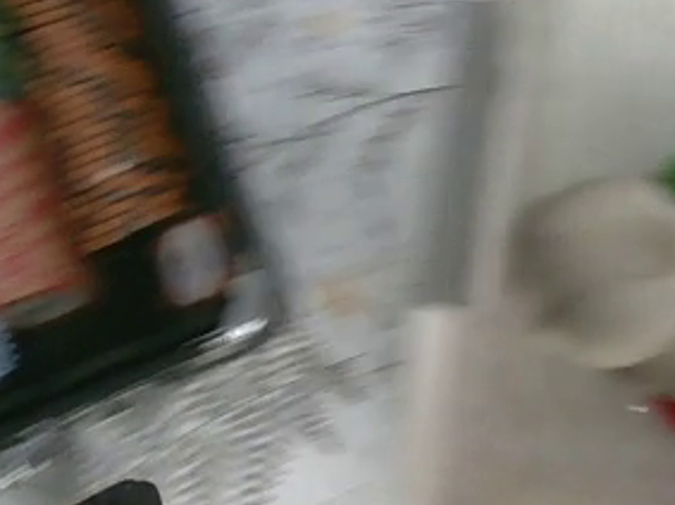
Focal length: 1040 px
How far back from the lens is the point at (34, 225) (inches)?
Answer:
~13.7 in
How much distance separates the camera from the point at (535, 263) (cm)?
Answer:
~28.4 cm
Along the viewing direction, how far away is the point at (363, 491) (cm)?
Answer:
~34.3 cm
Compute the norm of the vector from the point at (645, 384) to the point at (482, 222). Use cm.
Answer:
~7.8 cm
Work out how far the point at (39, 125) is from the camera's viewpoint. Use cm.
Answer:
~36.0 cm
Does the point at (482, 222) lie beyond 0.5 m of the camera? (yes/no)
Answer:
no
